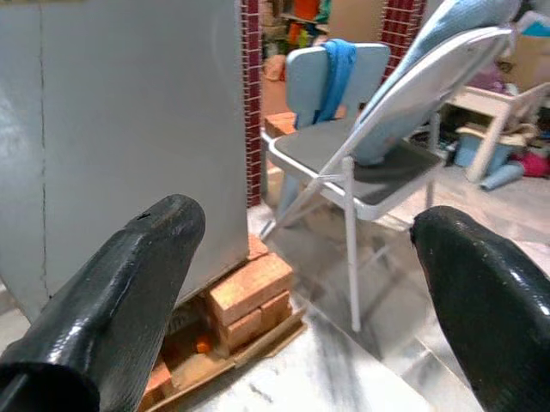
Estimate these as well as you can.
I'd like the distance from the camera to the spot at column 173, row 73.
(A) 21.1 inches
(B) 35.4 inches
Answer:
A
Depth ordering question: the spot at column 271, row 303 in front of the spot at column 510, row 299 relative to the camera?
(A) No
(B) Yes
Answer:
A
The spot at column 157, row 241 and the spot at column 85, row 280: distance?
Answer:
0.6 inches
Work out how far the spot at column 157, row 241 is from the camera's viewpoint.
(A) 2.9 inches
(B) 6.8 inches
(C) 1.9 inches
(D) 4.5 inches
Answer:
A
